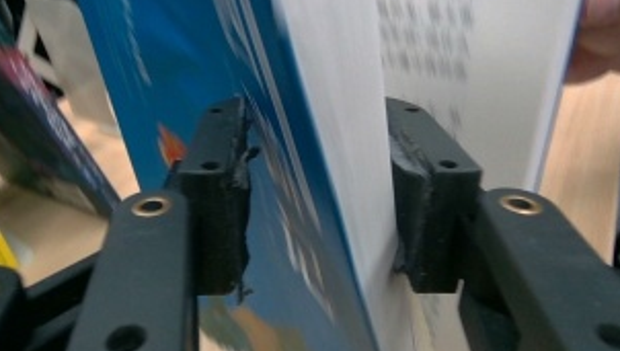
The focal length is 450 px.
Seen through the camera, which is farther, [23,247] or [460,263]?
[23,247]

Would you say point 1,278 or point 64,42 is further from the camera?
point 64,42

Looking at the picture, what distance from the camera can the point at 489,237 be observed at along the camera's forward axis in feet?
0.24

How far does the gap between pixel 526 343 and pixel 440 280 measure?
0.03 metres

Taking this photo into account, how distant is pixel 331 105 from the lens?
0.285ft

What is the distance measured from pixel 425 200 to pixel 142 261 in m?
0.05

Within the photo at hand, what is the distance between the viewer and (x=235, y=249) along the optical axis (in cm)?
8.3

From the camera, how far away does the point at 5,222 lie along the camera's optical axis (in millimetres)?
365

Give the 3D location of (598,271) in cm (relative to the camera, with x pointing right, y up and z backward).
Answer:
(3.8, -1.3, -6.3)

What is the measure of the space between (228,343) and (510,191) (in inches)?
7.85

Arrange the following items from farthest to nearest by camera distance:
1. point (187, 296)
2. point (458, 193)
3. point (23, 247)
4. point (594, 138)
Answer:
1. point (594, 138)
2. point (23, 247)
3. point (458, 193)
4. point (187, 296)

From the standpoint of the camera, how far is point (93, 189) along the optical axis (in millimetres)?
323

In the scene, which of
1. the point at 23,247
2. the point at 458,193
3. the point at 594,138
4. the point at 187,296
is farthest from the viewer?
the point at 594,138

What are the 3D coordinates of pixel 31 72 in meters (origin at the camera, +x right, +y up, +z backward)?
(-0.173, 0.064, -0.262)

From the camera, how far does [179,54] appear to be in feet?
0.43

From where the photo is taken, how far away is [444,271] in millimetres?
89

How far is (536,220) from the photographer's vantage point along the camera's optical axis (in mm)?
73

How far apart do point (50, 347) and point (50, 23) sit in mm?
423

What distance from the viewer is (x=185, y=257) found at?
6.2 centimetres

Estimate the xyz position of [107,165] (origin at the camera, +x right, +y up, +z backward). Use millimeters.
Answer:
(-198, 10, -423)

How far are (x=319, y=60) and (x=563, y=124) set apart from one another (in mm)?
402

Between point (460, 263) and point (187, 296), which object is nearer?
point (187, 296)

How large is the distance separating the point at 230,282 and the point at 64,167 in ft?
0.92
